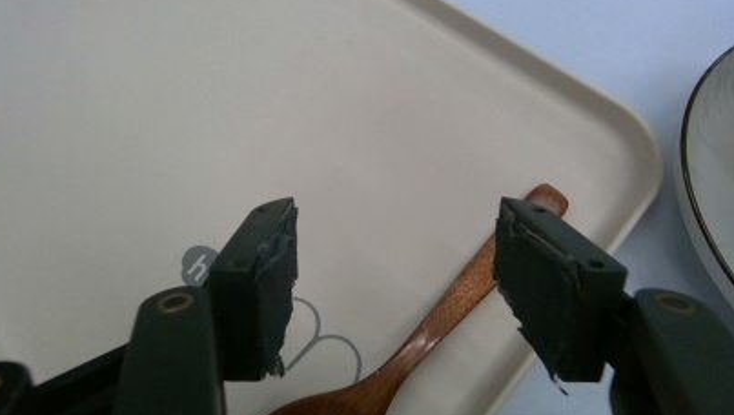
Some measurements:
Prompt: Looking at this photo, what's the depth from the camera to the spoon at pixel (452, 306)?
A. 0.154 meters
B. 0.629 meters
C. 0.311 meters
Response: A

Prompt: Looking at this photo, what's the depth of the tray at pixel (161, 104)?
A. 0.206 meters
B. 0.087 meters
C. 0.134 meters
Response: A

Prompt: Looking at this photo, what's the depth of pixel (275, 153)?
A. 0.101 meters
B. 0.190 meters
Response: B

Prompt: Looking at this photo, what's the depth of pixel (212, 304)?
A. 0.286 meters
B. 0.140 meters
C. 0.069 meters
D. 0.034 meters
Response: C

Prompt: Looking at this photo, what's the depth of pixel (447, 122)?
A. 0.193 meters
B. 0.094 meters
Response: A

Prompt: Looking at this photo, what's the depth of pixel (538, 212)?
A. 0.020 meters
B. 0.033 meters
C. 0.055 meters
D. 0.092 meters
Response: D

